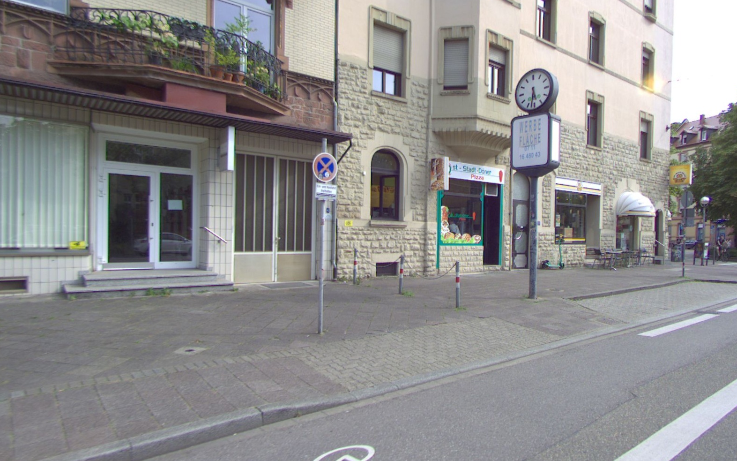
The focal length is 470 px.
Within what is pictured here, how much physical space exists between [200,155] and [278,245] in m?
2.73

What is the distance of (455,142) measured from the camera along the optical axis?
14.6 metres

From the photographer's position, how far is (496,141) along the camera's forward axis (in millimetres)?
15126

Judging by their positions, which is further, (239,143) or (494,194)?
(494,194)

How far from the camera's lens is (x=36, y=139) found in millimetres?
8785

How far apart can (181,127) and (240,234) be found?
8.63 ft

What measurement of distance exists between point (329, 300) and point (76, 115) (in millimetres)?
5887

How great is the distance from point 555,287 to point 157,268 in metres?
9.74

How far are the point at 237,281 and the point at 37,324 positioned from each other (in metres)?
4.92

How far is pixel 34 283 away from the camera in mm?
8732

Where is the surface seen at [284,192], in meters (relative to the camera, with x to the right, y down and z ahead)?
(-2.14, -0.91, 11.91)

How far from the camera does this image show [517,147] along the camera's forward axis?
1085 cm

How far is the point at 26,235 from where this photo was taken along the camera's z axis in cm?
870

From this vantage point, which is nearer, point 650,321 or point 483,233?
point 650,321

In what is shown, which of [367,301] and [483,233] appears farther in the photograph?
[483,233]

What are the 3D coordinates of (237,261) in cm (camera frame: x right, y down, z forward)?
(-312, 72, 1119)

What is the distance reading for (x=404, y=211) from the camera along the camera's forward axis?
1386 cm

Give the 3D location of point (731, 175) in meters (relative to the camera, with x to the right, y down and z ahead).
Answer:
(29.83, -4.35, 37.39)

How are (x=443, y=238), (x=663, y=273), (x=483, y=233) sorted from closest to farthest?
(x=443, y=238) → (x=483, y=233) → (x=663, y=273)

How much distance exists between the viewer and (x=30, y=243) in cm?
874

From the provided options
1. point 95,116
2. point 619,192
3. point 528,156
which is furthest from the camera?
point 619,192

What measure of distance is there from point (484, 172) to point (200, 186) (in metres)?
9.05

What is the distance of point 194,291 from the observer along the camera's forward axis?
9.40 meters
